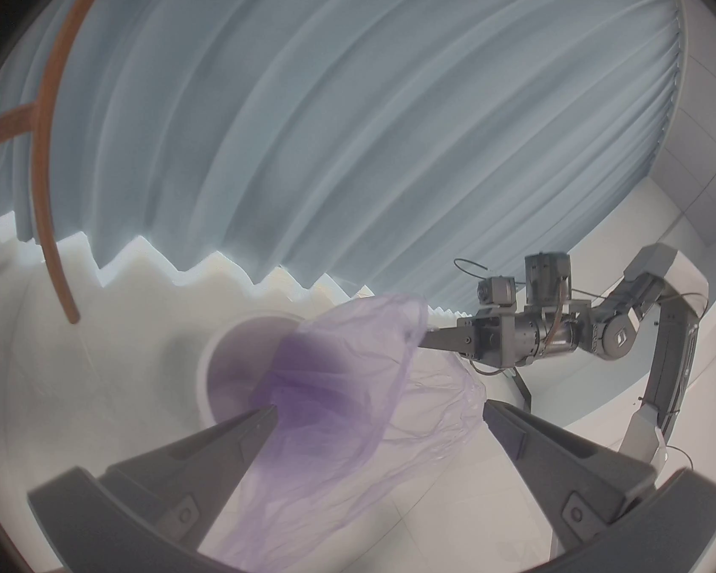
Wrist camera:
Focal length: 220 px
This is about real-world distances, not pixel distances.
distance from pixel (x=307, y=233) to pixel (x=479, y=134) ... 57.9 cm.
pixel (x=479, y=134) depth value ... 50.9 cm.
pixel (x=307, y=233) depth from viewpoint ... 61.3 cm.
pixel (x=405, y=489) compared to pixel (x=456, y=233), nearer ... Pixel (x=405, y=489).
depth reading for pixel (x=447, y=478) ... 56.4 cm.
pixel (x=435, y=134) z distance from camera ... 43.3 cm.
